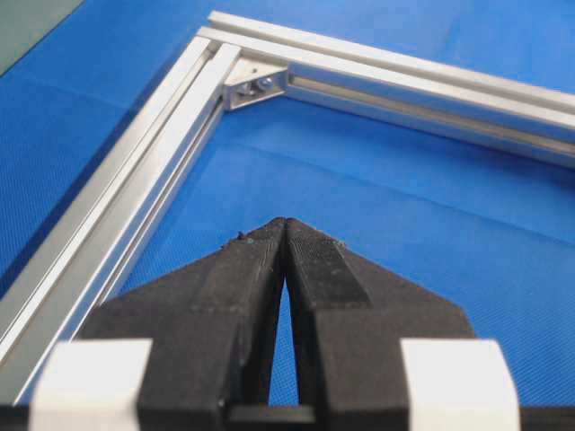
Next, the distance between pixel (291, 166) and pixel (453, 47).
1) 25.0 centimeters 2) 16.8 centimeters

2)

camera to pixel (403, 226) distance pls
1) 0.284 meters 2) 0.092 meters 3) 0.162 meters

1)

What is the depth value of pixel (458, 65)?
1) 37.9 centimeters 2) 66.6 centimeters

1)

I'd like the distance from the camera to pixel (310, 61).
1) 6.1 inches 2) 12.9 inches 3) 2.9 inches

2)

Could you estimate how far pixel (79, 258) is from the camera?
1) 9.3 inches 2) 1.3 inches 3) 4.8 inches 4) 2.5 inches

1)

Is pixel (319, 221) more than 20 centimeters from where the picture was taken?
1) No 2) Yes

2)

